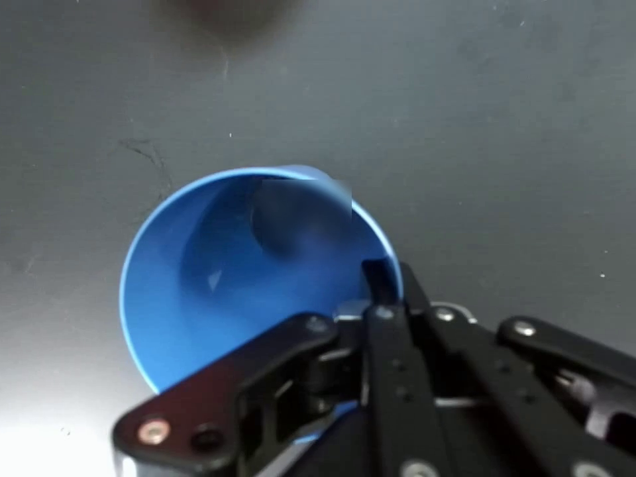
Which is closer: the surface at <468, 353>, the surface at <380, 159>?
the surface at <468, 353>
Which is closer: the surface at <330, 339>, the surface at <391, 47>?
the surface at <330, 339>
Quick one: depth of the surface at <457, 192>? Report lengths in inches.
13.0 inches
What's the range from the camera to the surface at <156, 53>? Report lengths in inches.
12.6 inches
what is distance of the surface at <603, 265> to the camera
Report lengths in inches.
13.2 inches
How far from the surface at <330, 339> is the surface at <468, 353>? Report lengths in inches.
1.3 inches
